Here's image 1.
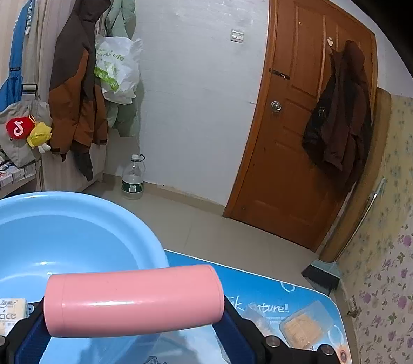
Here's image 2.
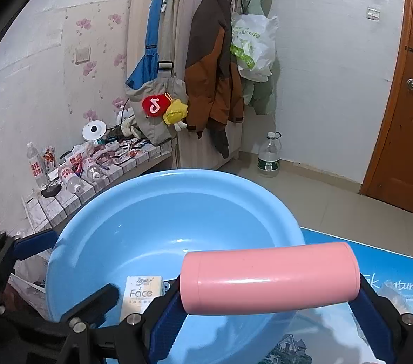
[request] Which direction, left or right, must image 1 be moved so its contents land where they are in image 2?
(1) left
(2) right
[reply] 2
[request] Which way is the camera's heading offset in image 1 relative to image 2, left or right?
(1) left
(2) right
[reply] 2
